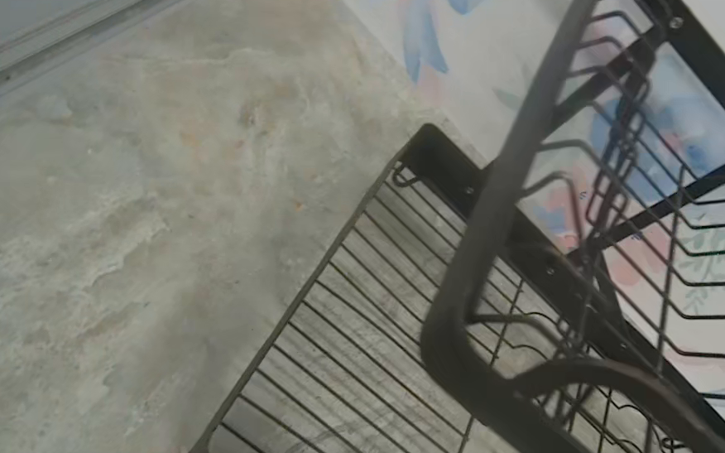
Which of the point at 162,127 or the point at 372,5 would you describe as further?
the point at 372,5

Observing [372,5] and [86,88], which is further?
[372,5]

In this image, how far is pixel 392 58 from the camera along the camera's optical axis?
1.874 ft

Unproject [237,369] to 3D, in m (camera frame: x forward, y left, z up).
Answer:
(0.351, 0.076, -0.085)

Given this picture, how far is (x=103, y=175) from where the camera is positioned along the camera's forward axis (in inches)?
14.27

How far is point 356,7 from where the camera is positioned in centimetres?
56.3

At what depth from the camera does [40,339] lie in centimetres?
30.9

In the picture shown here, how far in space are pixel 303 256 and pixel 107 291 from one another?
0.415 feet

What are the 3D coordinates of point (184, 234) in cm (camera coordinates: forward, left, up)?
(37.1, 11.2, -0.7)

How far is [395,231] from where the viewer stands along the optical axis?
0.46 metres

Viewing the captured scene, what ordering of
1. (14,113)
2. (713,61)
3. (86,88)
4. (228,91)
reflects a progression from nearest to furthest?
(713,61) < (14,113) < (86,88) < (228,91)

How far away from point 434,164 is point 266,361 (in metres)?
0.20

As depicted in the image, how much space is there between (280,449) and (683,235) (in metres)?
0.42

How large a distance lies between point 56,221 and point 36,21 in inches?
6.71

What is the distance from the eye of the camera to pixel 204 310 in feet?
1.17

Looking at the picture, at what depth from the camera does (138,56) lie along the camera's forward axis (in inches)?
16.17

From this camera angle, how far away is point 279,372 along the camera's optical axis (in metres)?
0.36
